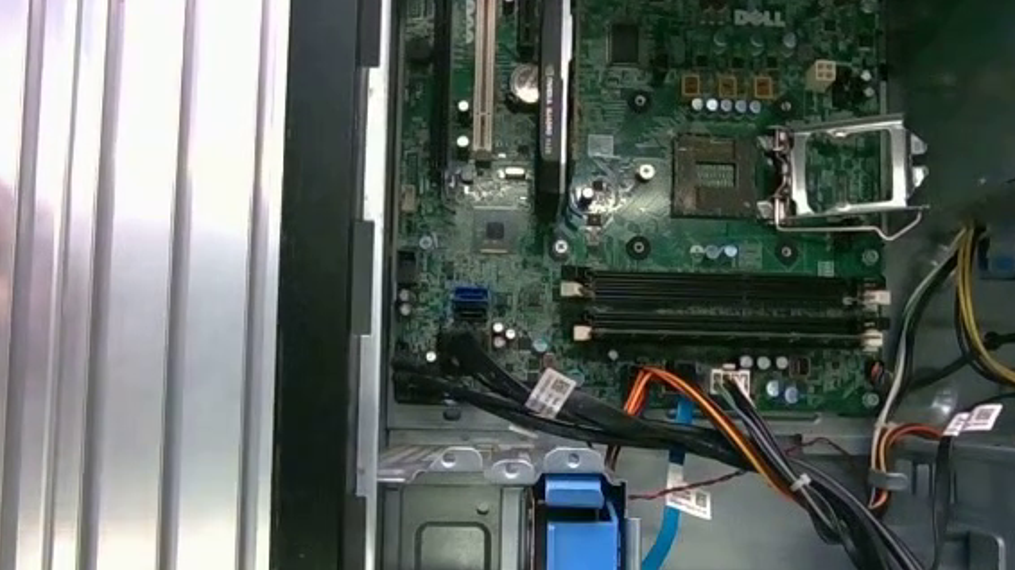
**the small square chip seen at (714, 169), width**
About 4.1 centimeters.

**If I drew a straight line from the small square chip seen at (714, 169) to the motherboard seen at (599, 79), how long would it be?**
About 7.4 centimeters.

